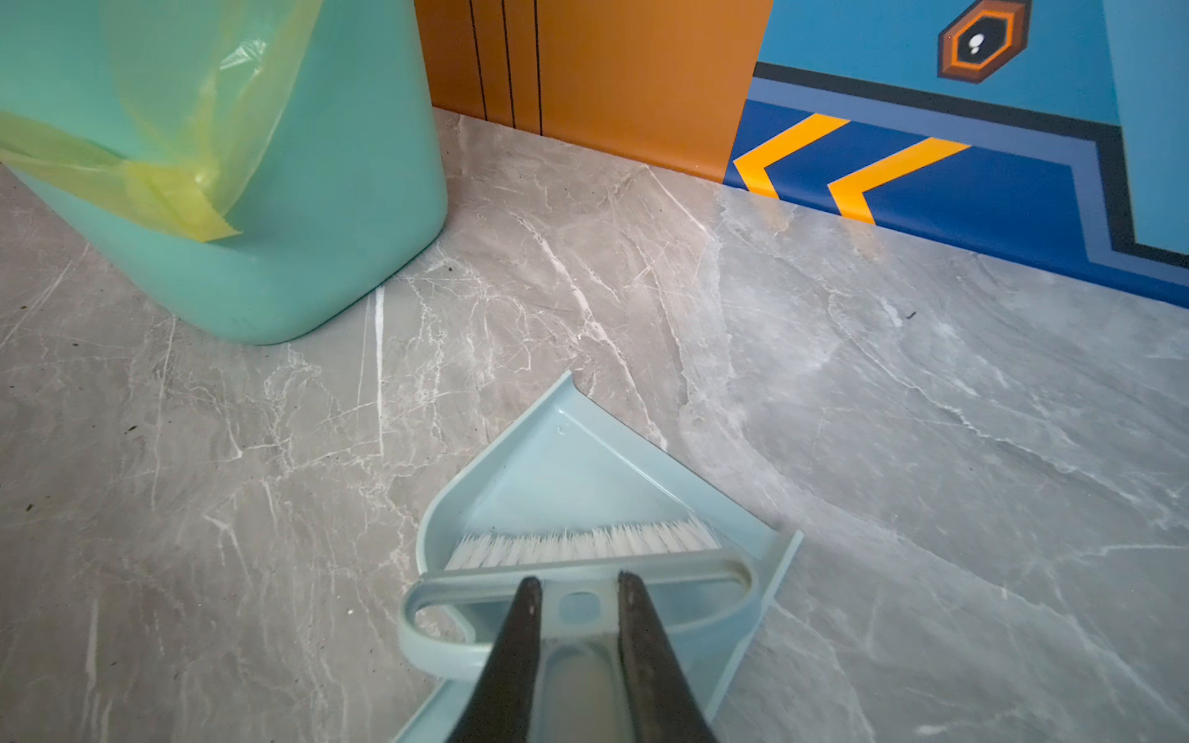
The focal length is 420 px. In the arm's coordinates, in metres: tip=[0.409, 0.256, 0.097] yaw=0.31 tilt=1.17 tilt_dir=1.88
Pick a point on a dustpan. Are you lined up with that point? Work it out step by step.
Dustpan: at (547, 463)
Going straight down, the gripper lands at: (575, 597)
Gap right in the picture ≈ -0.013 m
Gap up in the picture ≈ 0.074 m
Picture right, in the arm's axes = (cos(yaw), sin(yaw)) = (cos(0.31), sin(0.31)) = (0.952, 0.305)
Picture up, in the arm's axes = (-sin(yaw), cos(yaw)) = (-0.305, 0.952)
Move = gap right × picture right + gap up × picture up = -0.013 × (0.952, 0.305) + 0.074 × (-0.305, 0.952) = (-0.035, 0.066) m
New position = tip + move = (0.409, 0.256) + (-0.035, 0.066) = (0.374, 0.322) m
Length of the move = √((-0.035)² + 0.066²) = 0.075 m
Lined up (within 0.02 m)? 0.075 ≥ 0.02, so no
